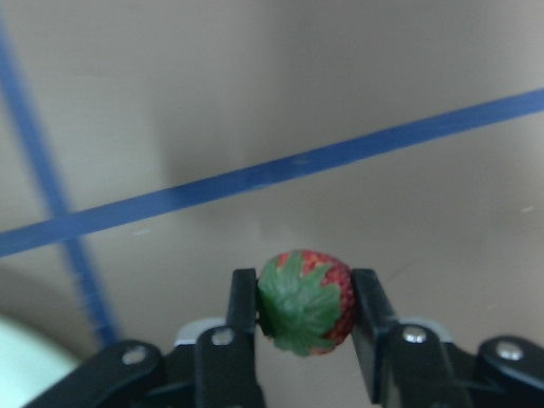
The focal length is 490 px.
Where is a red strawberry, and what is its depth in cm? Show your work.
Pixel: (307, 311)
Endpoints: (304, 250), (309, 354)
Size in the image = √((309 - 304)² + (354 - 250)²) = 104 px
True size ≈ 3.0 cm
Distance = focal length · true size / size in the image = 490 · 3.0 / 104 = 14.1 cm
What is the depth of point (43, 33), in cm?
16.3
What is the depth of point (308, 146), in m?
0.19
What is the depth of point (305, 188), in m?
0.20
